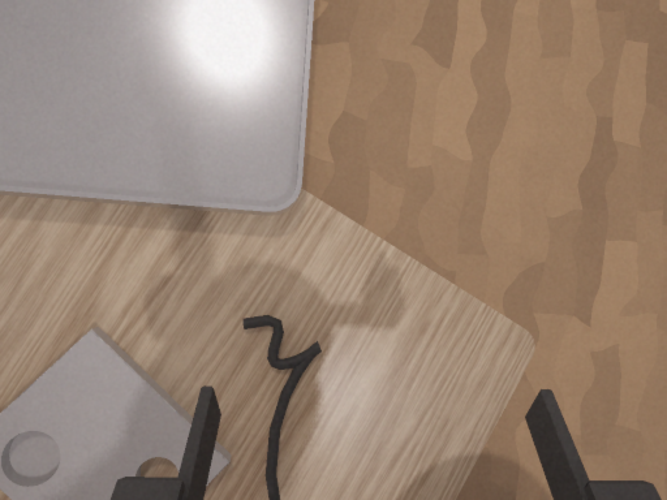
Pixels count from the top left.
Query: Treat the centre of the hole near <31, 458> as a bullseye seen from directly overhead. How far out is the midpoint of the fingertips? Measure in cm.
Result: 13.8
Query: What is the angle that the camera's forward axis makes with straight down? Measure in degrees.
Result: 8
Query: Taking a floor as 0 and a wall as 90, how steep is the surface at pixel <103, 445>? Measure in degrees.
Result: 0
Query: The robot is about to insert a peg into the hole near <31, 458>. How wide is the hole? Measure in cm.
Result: 2.4
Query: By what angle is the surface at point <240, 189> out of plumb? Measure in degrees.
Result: 90
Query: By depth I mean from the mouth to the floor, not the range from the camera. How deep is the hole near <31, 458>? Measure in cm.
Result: 0.6
